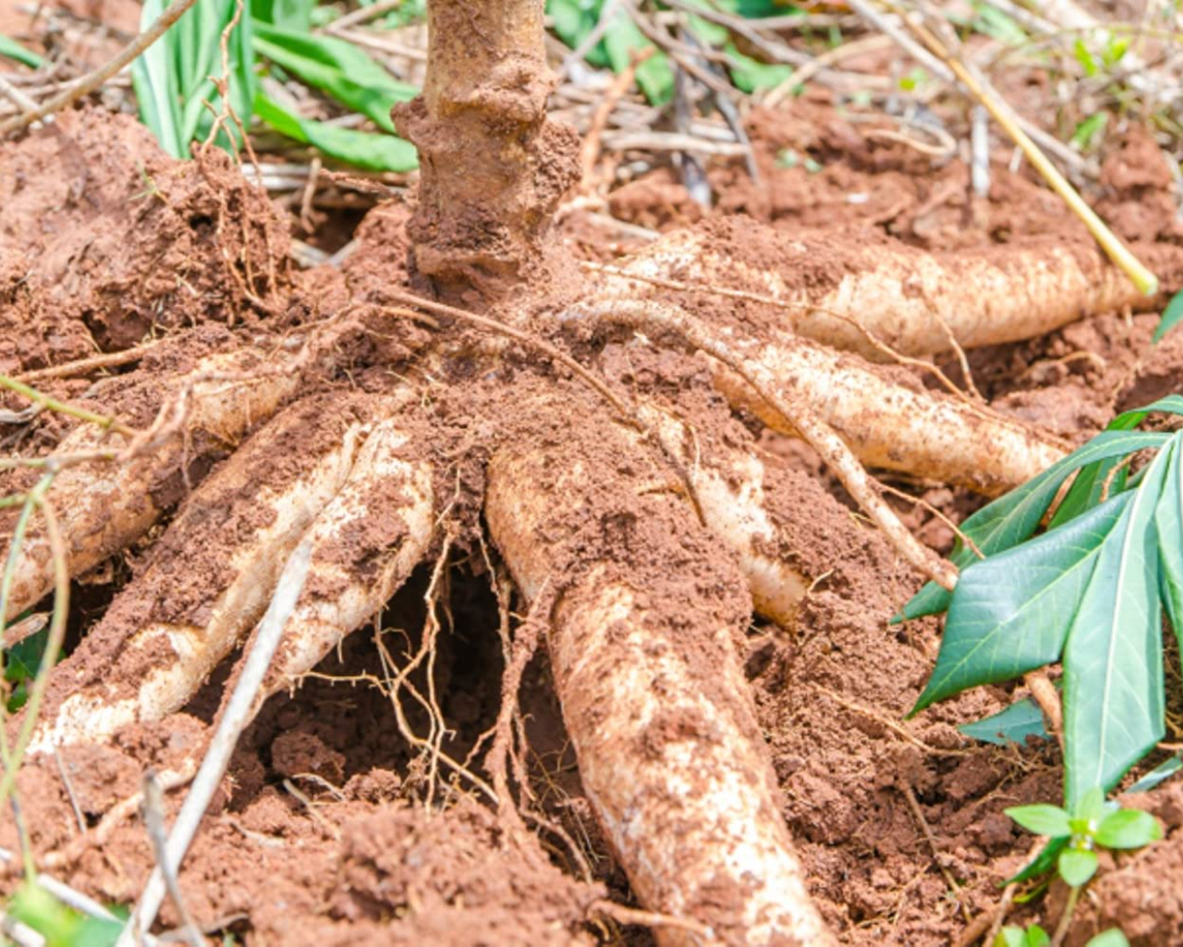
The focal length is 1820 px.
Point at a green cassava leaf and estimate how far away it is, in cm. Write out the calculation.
Pixel: (1116, 650)
Opposite edges: (1071, 806), (1160, 451)
Size in the image = √((1160 − 1071)² + (806 − 451)²) = 366 px
True size ≈ 12.1 cm
Distance = focal length × true size / size in the image = 1820 × 12.1 / 366 = 60.2 cm
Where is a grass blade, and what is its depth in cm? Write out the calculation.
Pixel: (340, 140)
Opposite edges: (254, 110), (417, 166)
Size in the image = √((417 − 254)² + (166 − 110)²) = 172 px
True size ≈ 8.6 cm
Distance = focal length × true size / size in the image = 1820 × 8.6 / 172 = 91.0 cm
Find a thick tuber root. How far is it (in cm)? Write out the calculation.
Pixel: (249, 559)
Opposite edges: (32, 747), (405, 438)
Size in the image = √((405 − 32)² + (747 − 438)²) = 484 px
True size ≈ 17.8 cm
Distance = focal length × true size / size in the image = 1820 × 17.8 / 484 = 66.9 cm
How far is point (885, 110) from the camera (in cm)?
108.1
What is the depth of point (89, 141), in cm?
79.5
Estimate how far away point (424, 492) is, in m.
0.685
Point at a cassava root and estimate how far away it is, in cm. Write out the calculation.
Pixel: (651, 682)
Opposite edges: (547, 407), (755, 942)
Size in the image = √((755 − 547)² + (942 − 407)²) = 574 px
True size ≈ 19.5 cm
Distance = focal length × true size / size in the image = 1820 × 19.5 / 574 = 61.8 cm
